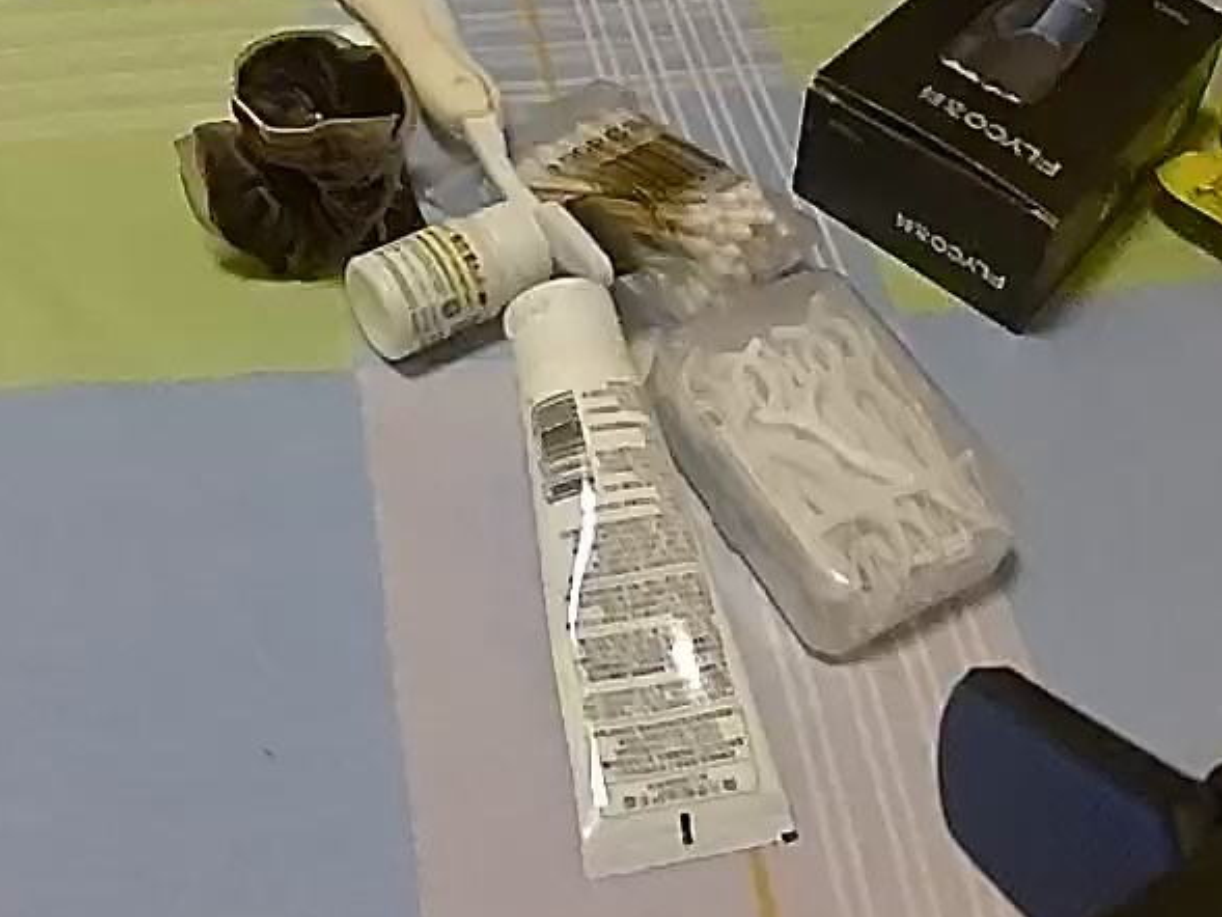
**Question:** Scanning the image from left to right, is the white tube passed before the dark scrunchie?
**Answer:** no

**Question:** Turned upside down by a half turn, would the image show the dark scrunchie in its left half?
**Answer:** no

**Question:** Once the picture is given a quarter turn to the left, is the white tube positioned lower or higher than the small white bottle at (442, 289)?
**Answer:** higher

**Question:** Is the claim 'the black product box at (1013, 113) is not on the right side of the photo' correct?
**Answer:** no

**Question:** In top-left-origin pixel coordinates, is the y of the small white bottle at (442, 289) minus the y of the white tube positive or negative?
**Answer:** negative

